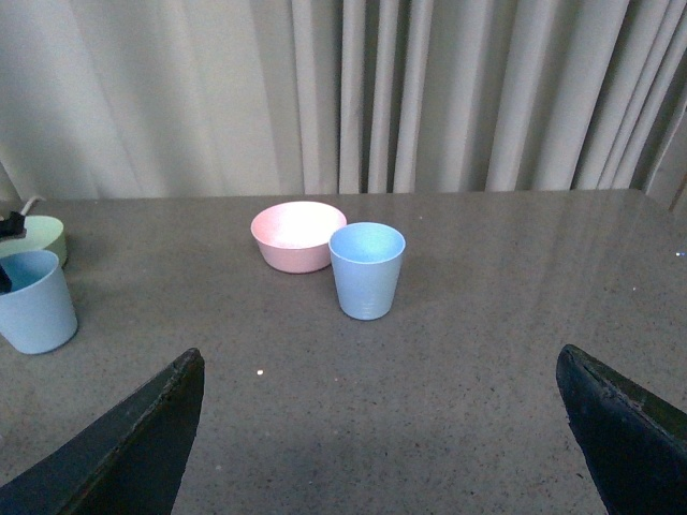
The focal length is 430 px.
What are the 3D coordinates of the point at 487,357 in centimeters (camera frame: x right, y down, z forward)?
(13.7, 9.1, 40.5)

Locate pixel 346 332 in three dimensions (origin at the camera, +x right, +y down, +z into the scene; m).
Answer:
(0.002, 0.071, 0.437)

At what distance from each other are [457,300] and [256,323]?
22.3 centimetres

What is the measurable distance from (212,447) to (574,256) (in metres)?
0.48

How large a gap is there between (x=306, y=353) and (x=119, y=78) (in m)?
0.50

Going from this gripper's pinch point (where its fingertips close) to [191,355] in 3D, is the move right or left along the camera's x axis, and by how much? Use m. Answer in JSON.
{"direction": "left", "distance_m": 0.042}

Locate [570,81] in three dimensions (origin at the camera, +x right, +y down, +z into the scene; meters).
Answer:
(0.326, -0.262, 0.610)

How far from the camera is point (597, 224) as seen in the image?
623 millimetres

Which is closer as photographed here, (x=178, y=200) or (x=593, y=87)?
(x=593, y=87)

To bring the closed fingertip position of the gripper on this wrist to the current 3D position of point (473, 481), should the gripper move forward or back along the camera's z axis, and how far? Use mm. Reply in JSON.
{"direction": "forward", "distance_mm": 204}

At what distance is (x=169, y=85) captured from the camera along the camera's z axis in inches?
24.85

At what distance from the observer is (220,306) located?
0.48m

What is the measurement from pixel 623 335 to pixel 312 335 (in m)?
0.31

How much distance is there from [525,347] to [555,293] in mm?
107

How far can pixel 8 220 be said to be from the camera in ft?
1.41

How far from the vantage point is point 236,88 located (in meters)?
0.63

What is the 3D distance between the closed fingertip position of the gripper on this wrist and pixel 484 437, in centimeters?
28.1

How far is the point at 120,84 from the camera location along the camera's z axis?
621 mm

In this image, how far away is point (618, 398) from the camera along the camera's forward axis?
3.11 inches

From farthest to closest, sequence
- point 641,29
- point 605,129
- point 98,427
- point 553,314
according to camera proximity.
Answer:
1. point 605,129
2. point 641,29
3. point 553,314
4. point 98,427

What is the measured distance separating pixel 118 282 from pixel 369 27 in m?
0.47

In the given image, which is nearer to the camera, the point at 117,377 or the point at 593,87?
the point at 117,377

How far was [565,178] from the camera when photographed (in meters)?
0.69

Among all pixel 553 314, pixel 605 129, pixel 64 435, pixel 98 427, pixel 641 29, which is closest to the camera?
pixel 98 427

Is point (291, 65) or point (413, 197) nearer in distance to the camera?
point (291, 65)

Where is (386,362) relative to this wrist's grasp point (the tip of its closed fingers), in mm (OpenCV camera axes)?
(33, 71, 302)

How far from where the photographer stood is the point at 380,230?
46.1cm
